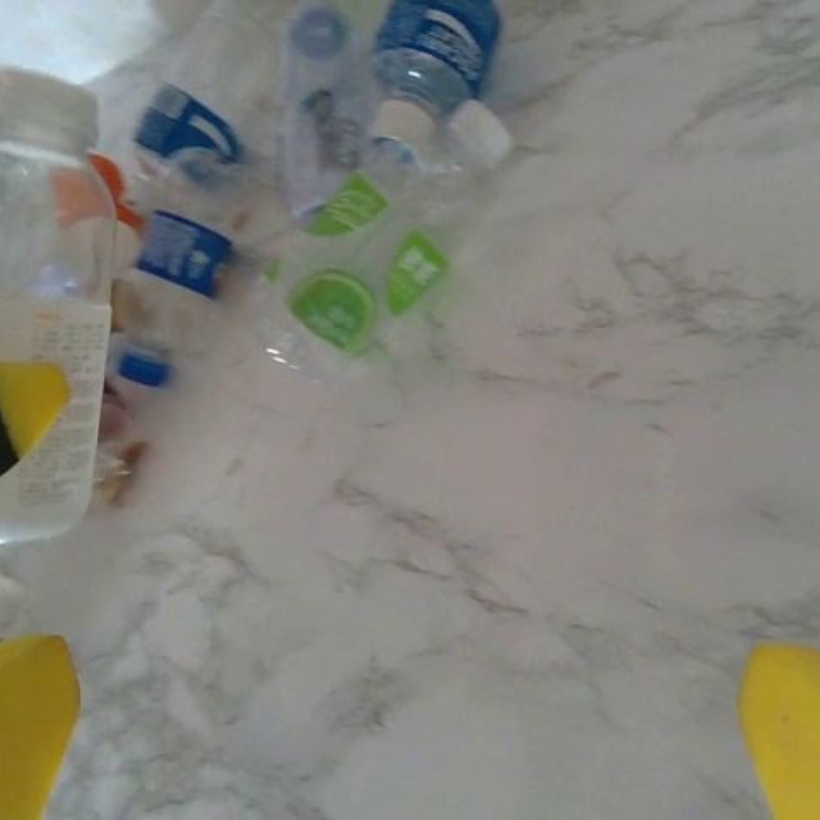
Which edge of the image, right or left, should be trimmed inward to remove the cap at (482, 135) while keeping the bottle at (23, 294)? right
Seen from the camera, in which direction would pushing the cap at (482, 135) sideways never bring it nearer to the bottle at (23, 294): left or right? right
